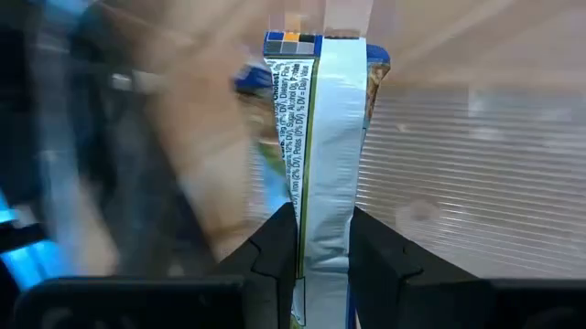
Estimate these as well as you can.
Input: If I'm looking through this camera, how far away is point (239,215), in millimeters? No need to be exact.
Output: 218mm
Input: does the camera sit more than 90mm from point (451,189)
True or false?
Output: True
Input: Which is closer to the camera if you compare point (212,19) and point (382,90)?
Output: Point (382,90)
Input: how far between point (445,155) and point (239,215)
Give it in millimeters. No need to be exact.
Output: 141mm
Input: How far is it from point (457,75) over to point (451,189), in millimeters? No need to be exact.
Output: 60mm
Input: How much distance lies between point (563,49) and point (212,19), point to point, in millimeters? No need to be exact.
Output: 195mm
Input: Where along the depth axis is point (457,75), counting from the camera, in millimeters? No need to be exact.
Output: 150mm
